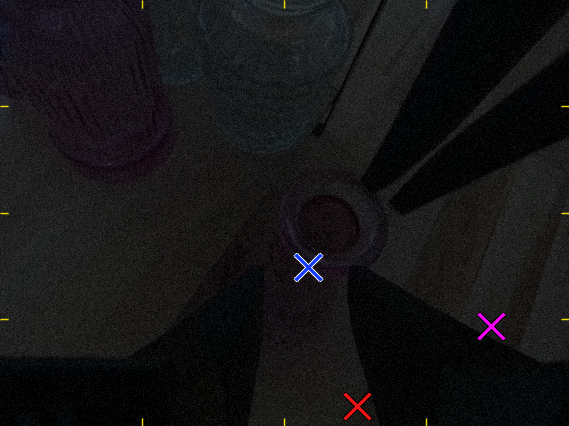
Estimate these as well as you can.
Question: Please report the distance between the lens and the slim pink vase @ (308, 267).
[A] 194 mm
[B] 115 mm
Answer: [B] 115 mm

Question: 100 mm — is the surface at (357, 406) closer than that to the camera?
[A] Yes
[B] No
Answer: [B] No

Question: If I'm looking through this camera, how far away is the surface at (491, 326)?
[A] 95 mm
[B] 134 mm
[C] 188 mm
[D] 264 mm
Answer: [D] 264 mm

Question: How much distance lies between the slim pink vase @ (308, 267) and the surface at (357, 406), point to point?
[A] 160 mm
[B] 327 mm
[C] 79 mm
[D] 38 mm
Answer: [A] 160 mm

